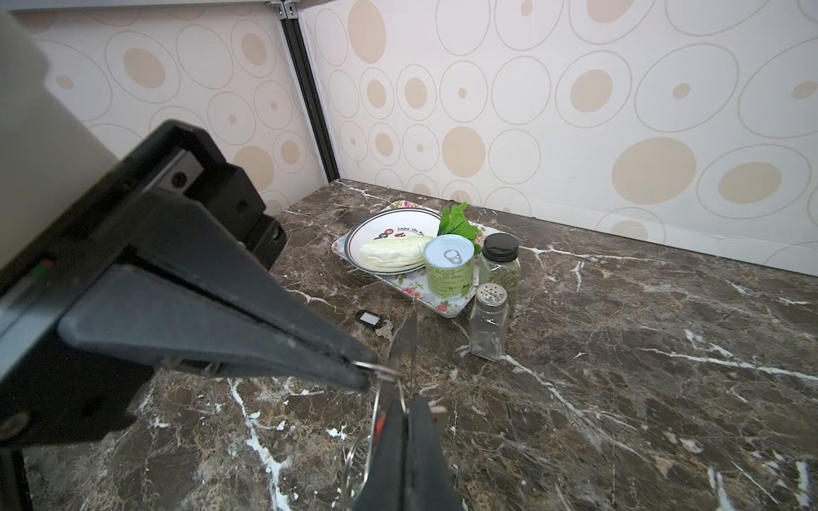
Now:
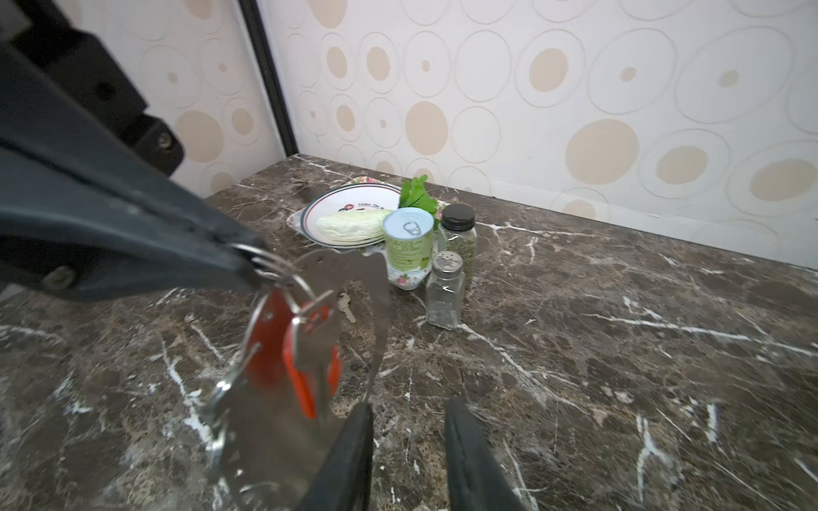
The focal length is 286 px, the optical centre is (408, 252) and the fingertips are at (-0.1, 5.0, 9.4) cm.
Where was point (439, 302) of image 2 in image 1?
[482, 331]
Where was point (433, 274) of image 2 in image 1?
[476, 306]
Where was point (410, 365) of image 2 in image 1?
[454, 397]
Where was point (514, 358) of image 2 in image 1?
[563, 395]
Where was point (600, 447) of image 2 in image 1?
[666, 501]
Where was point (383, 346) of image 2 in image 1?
[426, 376]
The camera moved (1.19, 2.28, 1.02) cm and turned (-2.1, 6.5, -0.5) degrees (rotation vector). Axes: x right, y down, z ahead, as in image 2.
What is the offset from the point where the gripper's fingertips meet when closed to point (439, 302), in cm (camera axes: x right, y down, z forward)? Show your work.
Same point in image 1: (482, 331)
Lens distortion: small, but non-square pixels can throw off triangulation
Estimated depth ≈ 32.8 cm
Right of the camera ≈ 3.6 cm
Down from the camera ≈ 5.3 cm
From the fingertips = (right, down, depth) - fingertips = (3.6, 5.3, 32.8) - (-0.1, 5.0, 9.4) = (3.7, 0.3, 23.4) cm
If I closed now, would that point be between the fingertips? no
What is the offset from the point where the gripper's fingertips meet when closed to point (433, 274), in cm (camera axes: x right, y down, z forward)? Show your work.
Same point in image 1: (476, 306)
Lens distortion: small, but non-square pixels can throw off triangulation
Estimated depth ≈ 32.0 cm
Right of the camera ≈ 2.7 cm
Down from the camera ≈ 2.3 cm
From the fingertips = (right, down, depth) - fingertips = (2.7, 2.3, 32.0) - (-0.1, 5.0, 9.4) = (2.8, -2.7, 22.6) cm
If I closed now, would that point be between the fingertips? no
